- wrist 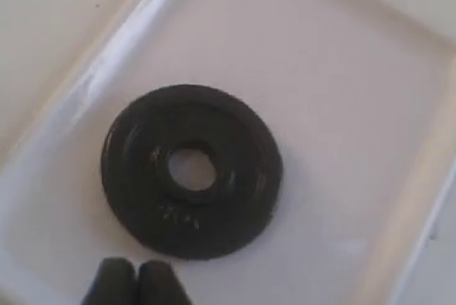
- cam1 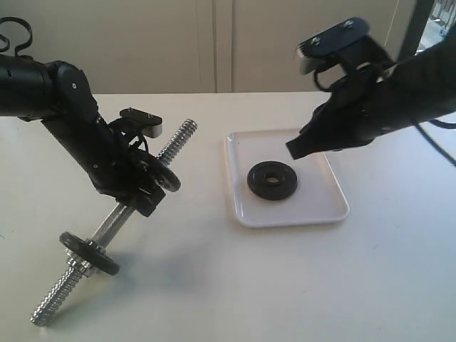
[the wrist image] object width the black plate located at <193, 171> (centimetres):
9.1
